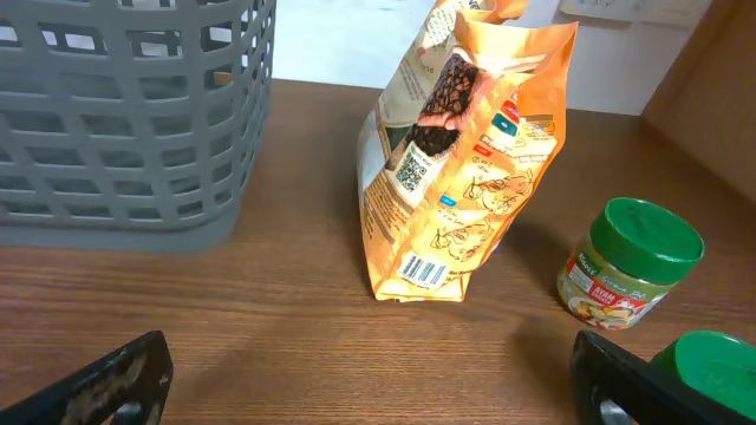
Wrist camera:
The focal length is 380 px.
- From the camera, how far is the green-lidded jar at <639, 252>?
- Roughly 24.9 centimetres from the viewpoint.
- Camera view: the green-lidded jar at <639, 252> left or right of the gripper?
- For the green-lidded jar at <639, 252>, it's right.
